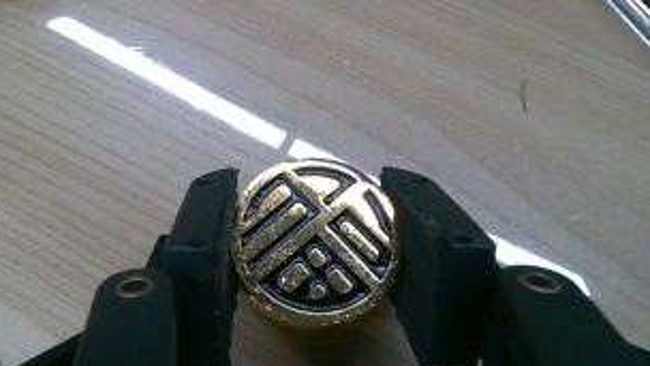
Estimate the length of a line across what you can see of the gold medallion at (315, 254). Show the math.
Physical size ≈ 2.9 cm
Opposite edges: (315, 161), (315, 324)
Size in the image = 324 - 161 = 163 px
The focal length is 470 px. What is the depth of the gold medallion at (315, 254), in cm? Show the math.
Distance = focal length × physical size / size in the image = 470 × 2.9 / 163 = 8.4 cm
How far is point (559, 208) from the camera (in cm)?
11.9
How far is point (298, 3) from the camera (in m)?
0.148
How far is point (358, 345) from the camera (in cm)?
10.7
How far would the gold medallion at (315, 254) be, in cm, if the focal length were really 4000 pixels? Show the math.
Distance = focal length × physical size / size in the image = 4000 × 2.9 / 163 = 71.2 cm
